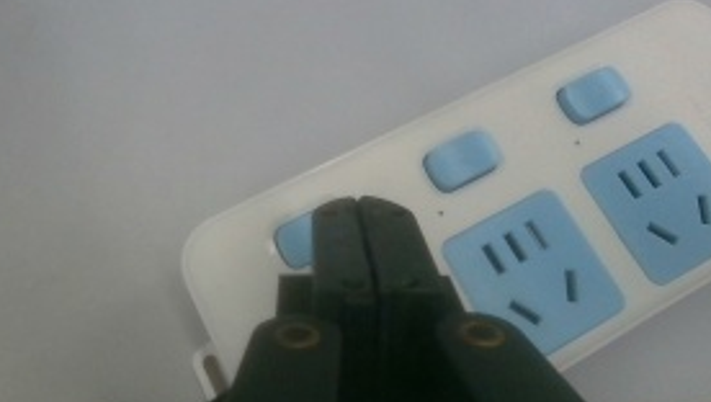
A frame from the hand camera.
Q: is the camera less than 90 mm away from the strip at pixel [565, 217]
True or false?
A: false
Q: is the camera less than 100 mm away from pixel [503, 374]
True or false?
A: true
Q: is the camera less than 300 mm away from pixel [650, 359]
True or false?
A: true
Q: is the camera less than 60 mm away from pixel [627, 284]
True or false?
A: false
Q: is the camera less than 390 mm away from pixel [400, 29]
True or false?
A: true
